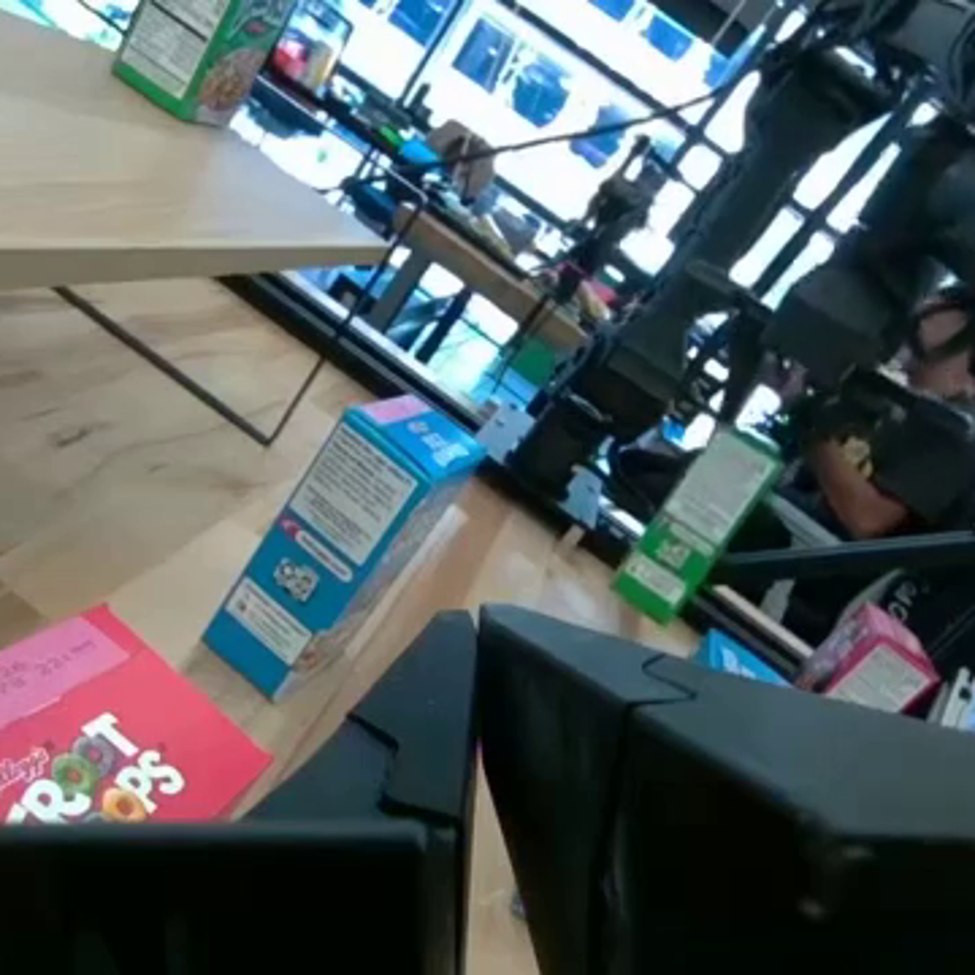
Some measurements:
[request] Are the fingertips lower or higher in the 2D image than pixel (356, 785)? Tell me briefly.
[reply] The fingertips are higher in the 2D image.
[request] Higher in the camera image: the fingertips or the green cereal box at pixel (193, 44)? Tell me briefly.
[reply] In the camera image, the green cereal box at pixel (193, 44) appears higher than the fingertips.
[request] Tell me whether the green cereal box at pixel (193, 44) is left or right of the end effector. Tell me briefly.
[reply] Confirmed: left.
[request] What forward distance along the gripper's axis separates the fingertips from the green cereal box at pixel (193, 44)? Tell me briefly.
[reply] Still 37.4 cm.
